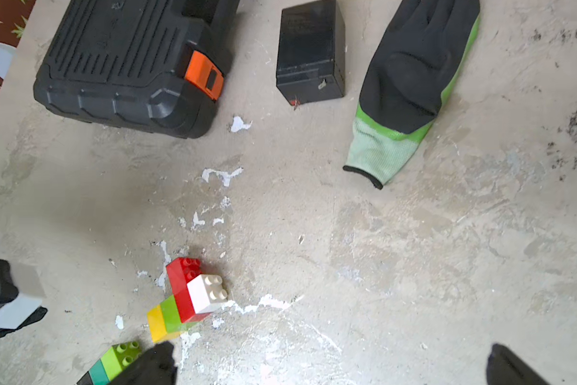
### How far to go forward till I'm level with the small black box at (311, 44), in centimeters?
Close to 32.4 centimeters.

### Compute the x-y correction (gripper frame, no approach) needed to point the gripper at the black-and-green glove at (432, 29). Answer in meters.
Move the gripper 0.115 meters right and 0.068 meters up.

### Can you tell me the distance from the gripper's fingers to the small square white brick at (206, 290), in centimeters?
28.3 centimeters away.

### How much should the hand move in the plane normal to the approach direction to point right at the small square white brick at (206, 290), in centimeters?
Shift 12.6 centimeters left and 16.2 centimeters down.

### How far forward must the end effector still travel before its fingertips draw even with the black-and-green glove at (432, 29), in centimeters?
It's 32.0 centimeters.

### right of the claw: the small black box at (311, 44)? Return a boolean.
false

